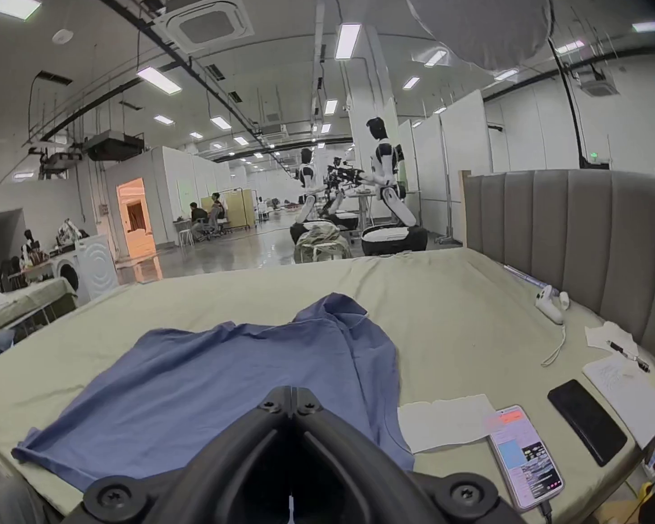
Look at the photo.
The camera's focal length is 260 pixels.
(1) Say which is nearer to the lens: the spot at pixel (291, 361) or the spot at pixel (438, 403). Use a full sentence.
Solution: Between the spot at pixel (438, 403) and the spot at pixel (291, 361), the nearer to the camera turns out to be the spot at pixel (438, 403).
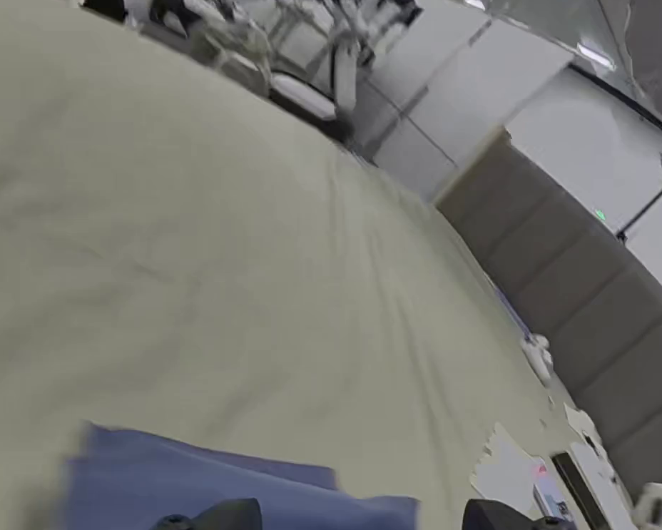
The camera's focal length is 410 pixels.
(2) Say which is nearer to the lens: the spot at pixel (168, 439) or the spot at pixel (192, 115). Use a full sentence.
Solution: Between the spot at pixel (192, 115) and the spot at pixel (168, 439), the nearer to the camera turns out to be the spot at pixel (168, 439).
